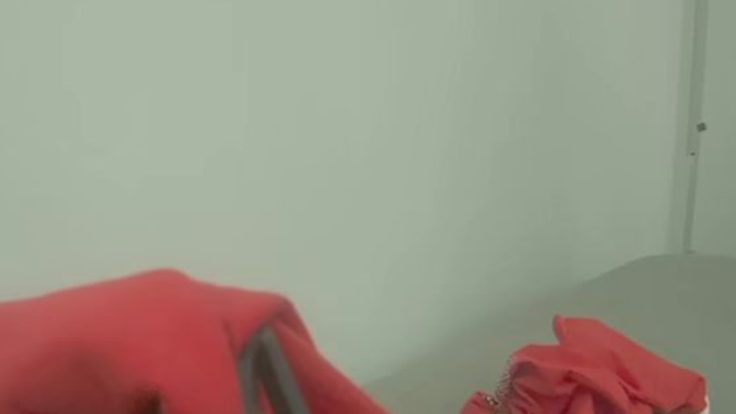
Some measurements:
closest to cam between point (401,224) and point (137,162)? Point (137,162).
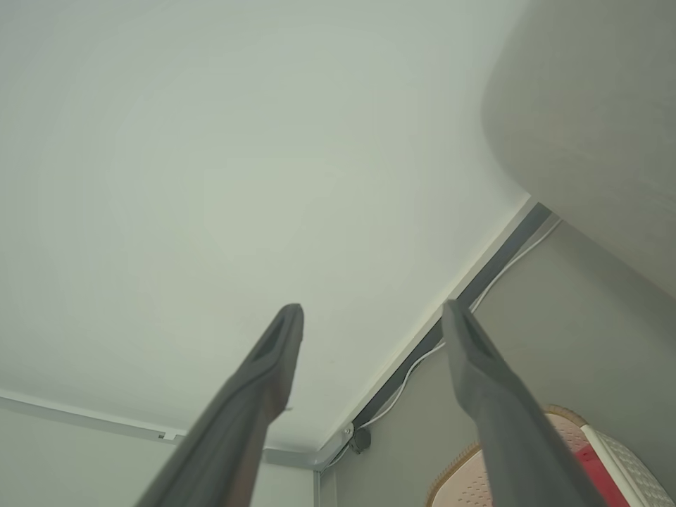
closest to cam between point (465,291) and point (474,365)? Point (474,365).
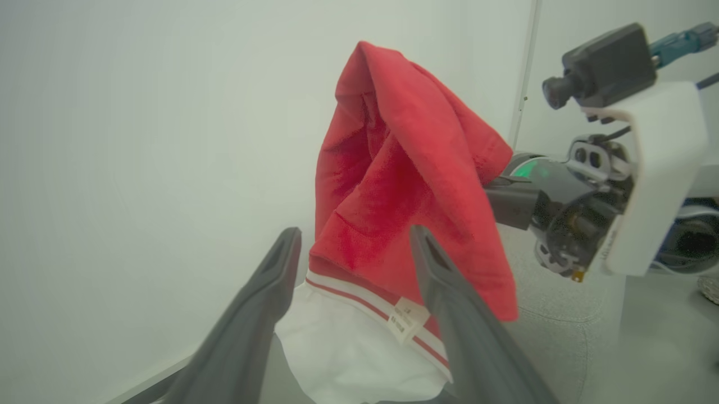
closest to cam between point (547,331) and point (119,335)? Point (547,331).
